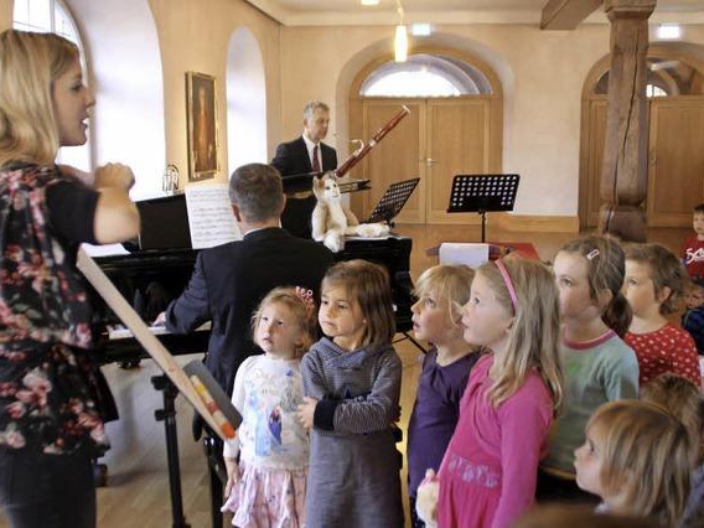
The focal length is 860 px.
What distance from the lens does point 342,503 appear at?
2.52 metres

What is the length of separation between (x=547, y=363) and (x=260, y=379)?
1.15 metres

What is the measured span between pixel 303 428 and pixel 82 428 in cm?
118

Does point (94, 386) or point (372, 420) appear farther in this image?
point (372, 420)

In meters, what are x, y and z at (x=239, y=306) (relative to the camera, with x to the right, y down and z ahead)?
(-0.39, 0.15, 3.00)

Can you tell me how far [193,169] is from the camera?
8973mm

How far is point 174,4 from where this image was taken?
836 cm

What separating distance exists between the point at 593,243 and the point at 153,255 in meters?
2.13

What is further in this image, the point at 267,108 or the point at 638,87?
the point at 267,108

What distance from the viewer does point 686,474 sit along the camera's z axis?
164 centimetres

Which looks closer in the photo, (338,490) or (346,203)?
(338,490)

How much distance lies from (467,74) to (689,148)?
4039 mm

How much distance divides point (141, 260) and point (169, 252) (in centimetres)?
13

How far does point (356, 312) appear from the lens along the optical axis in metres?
2.58

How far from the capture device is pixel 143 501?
3820 mm

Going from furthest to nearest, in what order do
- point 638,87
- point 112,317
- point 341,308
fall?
point 638,87 → point 112,317 → point 341,308

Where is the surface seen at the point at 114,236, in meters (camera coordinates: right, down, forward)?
(-0.44, -0.05, 1.60)

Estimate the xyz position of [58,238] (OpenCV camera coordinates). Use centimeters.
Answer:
(-56, -5, 164)

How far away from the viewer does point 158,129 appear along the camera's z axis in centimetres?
805

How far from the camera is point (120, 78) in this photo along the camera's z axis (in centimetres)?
799

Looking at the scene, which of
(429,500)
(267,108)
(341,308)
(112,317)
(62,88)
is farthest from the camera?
(267,108)

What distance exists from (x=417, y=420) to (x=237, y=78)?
10487 millimetres

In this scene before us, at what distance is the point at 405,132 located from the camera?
14.7 m
